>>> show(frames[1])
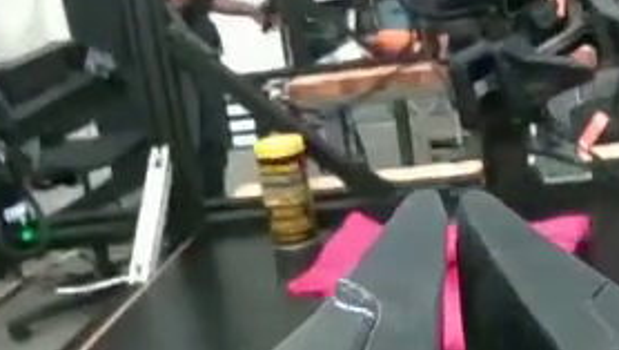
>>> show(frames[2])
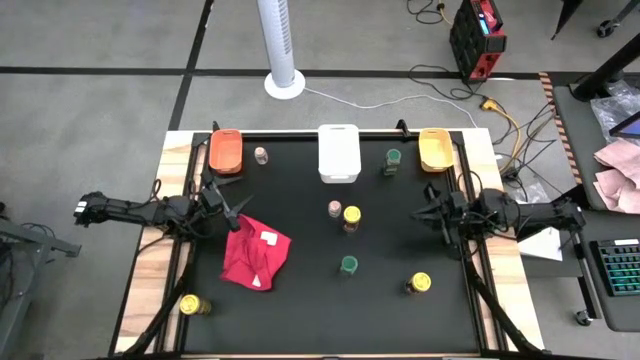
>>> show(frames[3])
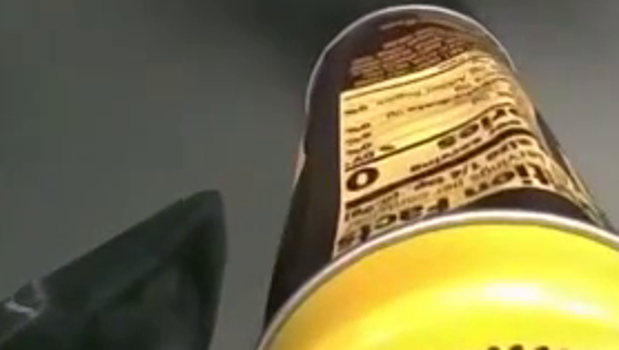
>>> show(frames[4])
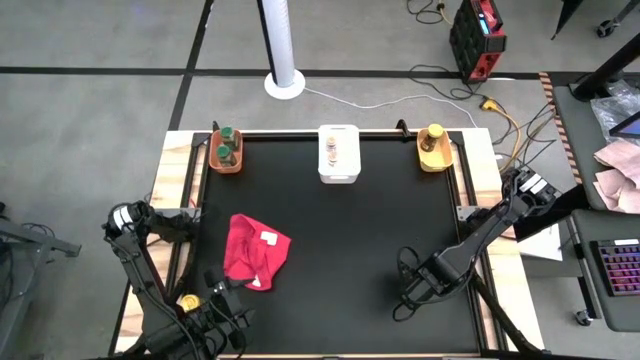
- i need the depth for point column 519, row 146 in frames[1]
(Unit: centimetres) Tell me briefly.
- About 75.0 centimetres.
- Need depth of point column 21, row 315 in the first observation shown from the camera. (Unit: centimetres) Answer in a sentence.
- I'd estimate 326.6 centimetres.
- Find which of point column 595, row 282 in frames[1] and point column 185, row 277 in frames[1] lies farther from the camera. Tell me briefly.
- Farther: point column 185, row 277 in frames[1]
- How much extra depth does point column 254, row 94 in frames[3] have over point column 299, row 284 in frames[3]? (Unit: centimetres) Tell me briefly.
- by 9.1 centimetres
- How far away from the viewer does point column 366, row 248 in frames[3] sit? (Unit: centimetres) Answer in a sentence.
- Point column 366, row 248 in frames[3] sits about 6.6 centimetres away.
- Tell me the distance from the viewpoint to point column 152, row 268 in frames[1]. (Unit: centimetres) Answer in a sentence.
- Its depth is about 76.1 centimetres.
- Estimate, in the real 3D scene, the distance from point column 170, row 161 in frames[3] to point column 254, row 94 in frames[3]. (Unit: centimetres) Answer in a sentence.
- I'd say 2.6 centimetres.
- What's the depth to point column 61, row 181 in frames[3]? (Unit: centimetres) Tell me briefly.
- 17.5 centimetres or so.
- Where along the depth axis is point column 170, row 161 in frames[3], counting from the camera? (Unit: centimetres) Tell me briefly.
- Close to 17.0 centimetres.
